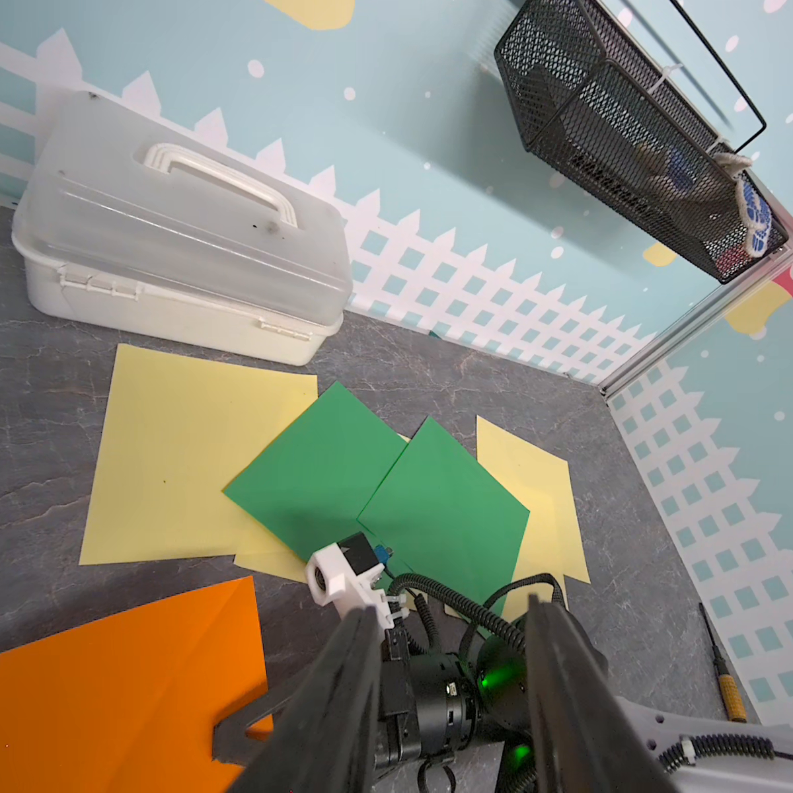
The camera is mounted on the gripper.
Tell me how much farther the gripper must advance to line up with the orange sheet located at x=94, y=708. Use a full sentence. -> The along-axis distance from the fingertips to the orange sheet located at x=94, y=708 works out to 3.0 inches.
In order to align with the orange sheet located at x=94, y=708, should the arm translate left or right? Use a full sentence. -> The orange sheet located at x=94, y=708 is positioned to the gripper's left.
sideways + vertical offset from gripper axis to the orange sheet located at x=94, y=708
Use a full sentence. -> Move the gripper 7.5 inches to the left and 6.5 inches down.
